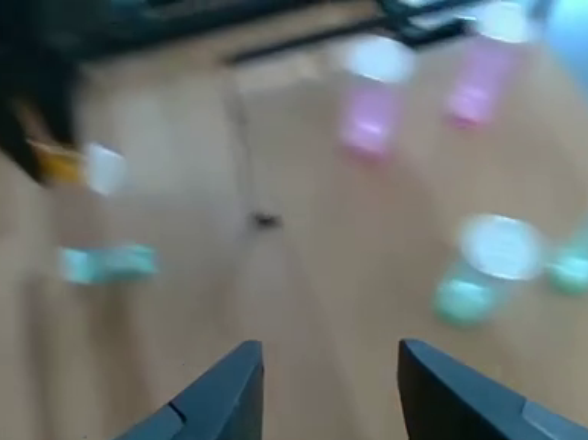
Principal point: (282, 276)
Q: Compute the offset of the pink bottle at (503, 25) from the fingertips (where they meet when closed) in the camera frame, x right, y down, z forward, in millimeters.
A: [89, -136, 120]
